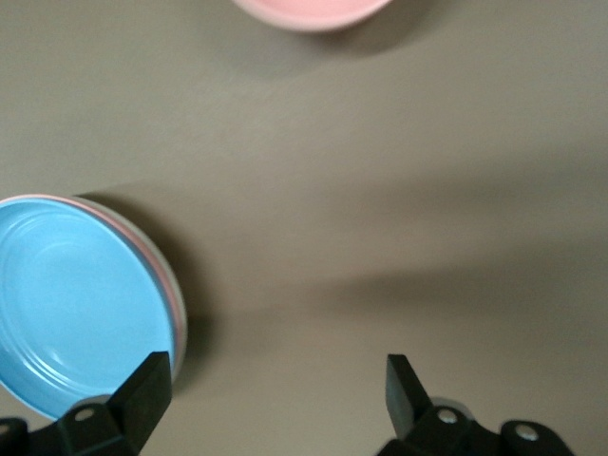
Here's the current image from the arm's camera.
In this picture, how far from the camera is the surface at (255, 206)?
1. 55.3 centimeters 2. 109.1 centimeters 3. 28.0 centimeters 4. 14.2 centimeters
3. 28.0 centimeters
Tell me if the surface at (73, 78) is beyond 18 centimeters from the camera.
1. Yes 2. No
1. Yes
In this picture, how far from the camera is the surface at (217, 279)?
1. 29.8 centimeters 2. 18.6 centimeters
1. 29.8 centimeters
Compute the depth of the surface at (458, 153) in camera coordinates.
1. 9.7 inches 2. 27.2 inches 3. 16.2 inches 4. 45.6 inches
1. 9.7 inches
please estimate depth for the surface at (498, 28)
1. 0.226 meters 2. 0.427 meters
1. 0.226 meters
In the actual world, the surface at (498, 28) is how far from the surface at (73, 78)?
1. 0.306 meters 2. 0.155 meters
1. 0.306 meters
